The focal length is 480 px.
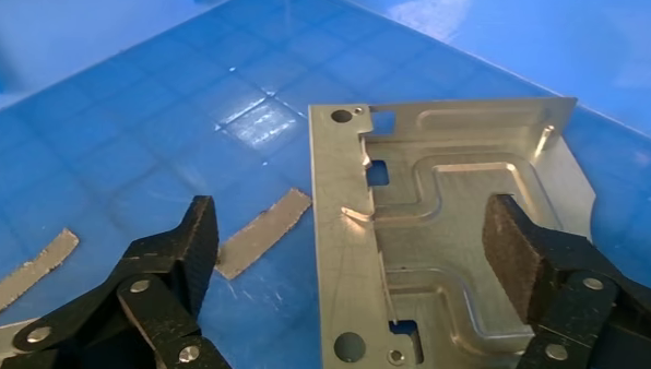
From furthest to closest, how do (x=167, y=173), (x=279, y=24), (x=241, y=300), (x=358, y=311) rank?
(x=279, y=24)
(x=167, y=173)
(x=241, y=300)
(x=358, y=311)

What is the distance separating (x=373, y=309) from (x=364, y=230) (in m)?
0.027

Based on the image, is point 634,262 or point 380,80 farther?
point 380,80

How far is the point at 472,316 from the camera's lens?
0.495ft

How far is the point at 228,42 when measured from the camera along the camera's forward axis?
0.267 meters

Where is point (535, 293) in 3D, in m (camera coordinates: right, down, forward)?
(0.056, 0.029, 0.126)

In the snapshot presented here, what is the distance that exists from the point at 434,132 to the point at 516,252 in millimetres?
75

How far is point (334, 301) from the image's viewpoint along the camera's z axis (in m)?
0.130

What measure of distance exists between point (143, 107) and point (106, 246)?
8.1cm

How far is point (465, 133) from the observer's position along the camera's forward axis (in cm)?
20.1

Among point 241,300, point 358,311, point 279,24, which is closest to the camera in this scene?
point 358,311

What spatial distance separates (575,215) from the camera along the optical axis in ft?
0.600

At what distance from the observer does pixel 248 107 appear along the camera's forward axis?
9.03 inches

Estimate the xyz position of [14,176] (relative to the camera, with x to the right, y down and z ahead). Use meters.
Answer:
(-0.135, -0.004, 0.202)

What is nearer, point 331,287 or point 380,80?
point 331,287

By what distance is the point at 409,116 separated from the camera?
0.641 ft

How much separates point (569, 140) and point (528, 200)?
4.8 centimetres

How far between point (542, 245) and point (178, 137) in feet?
0.519

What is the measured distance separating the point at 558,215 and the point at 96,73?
0.233 meters

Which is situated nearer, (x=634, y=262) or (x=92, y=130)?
(x=634, y=262)

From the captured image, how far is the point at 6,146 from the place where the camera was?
215 millimetres

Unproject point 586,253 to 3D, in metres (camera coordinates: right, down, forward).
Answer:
(0.067, 0.018, 0.124)

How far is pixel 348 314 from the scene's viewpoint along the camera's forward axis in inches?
5.00
